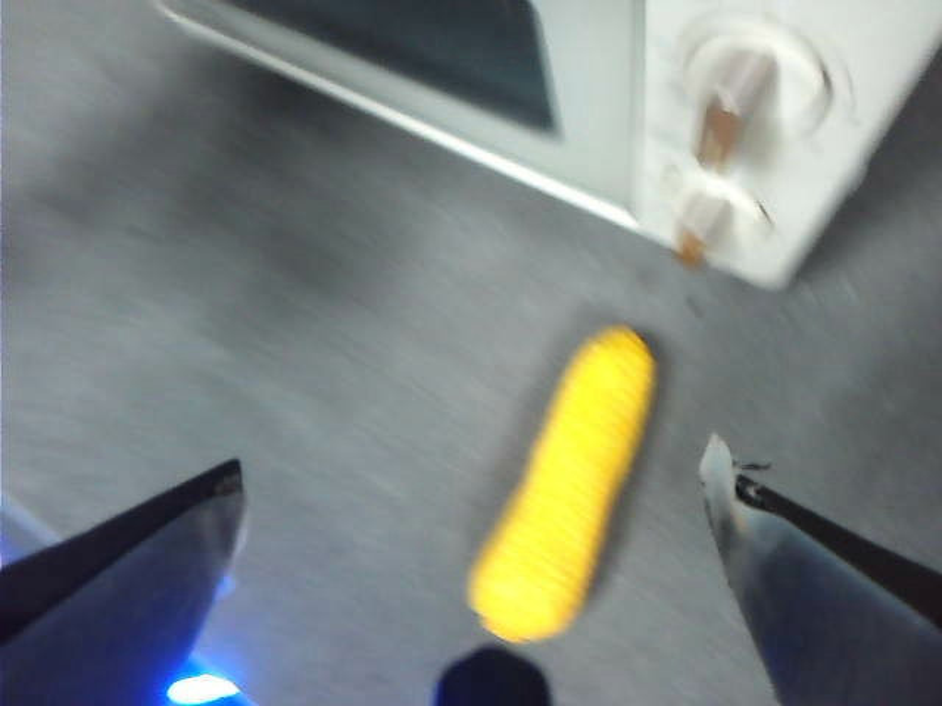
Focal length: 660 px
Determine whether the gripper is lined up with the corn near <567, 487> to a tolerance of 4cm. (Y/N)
N.
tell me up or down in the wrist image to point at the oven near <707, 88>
up
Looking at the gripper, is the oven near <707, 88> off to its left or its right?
right
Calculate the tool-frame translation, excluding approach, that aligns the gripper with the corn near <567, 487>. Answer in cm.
3.6 right / 8.1 down
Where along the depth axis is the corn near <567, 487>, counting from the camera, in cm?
27.8
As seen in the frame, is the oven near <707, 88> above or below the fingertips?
Above.
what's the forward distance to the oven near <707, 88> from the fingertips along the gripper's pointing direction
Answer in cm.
5.3
